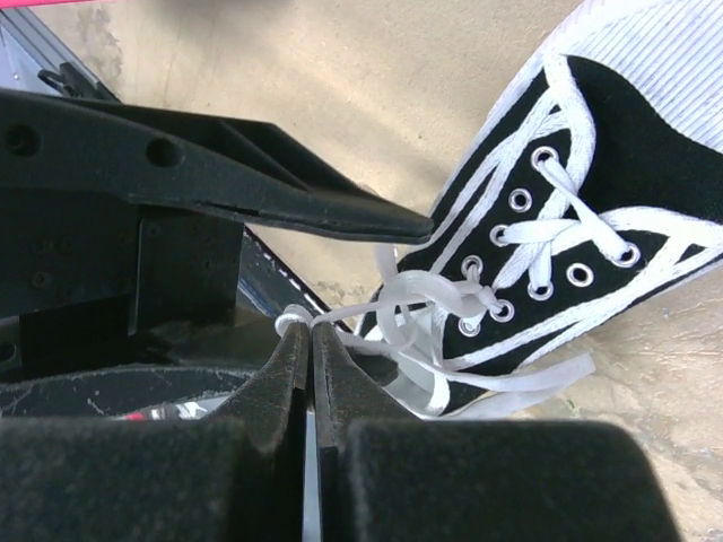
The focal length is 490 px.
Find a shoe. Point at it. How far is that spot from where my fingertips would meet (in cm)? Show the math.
Where the fingertips would meet: at (311, 329), depth ≈ 15.0 cm
Shoe: at (615, 189), depth ≈ 15.2 cm
Forward = object depth − fingertip depth = 15.2 − 15.0 = 0.2 cm
Right of the fingertips ≈ 9.5 cm
Down from the fingertips ≈ -4.3 cm
Straight-line distance = √(forward² + right² + down²) = √(0.2² + 9.5² + (-4.3)²) = 10.4 cm
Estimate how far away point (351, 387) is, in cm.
9.2
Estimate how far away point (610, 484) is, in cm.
3.1
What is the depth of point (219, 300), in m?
0.197
